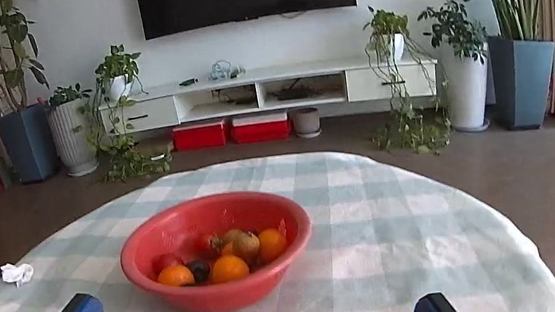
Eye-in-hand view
I'm curious how wide the red bowl is. Measure in millimeters. -> 178
I want to know how far the white tissue is from the camera. Measure in millimeters. -> 420
